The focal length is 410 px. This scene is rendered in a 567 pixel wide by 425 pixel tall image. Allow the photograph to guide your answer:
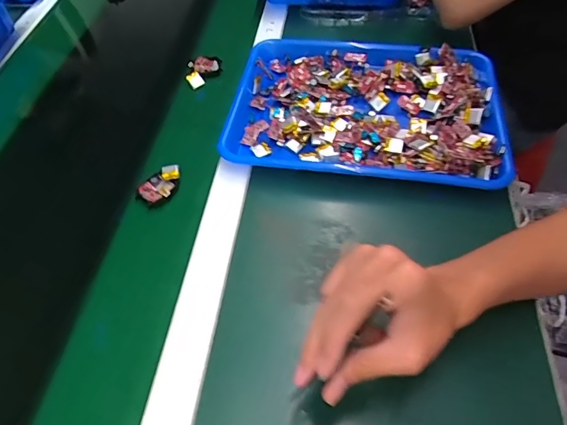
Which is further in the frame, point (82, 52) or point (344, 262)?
point (82, 52)

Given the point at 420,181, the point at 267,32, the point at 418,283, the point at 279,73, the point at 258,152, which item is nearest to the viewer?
the point at 418,283

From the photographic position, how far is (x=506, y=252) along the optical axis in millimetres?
356

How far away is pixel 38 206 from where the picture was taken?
3.654 ft

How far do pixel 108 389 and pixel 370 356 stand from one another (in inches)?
12.05

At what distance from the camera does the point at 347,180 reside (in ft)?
1.54

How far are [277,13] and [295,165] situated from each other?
1.207 ft

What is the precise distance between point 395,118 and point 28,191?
1003 mm

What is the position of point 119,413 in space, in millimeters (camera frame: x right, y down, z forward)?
(-174, 213, 438)

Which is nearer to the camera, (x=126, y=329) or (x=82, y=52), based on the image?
(x=126, y=329)

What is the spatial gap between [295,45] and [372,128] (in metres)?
0.20

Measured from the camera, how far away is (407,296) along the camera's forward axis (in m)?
0.27

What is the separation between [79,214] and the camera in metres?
1.19

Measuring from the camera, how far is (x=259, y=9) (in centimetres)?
69.8

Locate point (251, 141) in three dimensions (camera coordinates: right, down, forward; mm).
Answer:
(-40, -89, 515)

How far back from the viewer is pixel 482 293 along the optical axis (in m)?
0.33

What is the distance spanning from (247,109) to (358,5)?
0.29 meters

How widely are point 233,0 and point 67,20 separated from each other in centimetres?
194.9

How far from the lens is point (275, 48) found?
24.03 inches

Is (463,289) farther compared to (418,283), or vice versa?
(463,289)

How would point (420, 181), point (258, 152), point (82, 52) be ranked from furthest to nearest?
1. point (82, 52)
2. point (258, 152)
3. point (420, 181)

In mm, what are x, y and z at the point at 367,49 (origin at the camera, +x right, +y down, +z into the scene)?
(118, -230, 583)

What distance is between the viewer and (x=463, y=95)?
20.10 inches
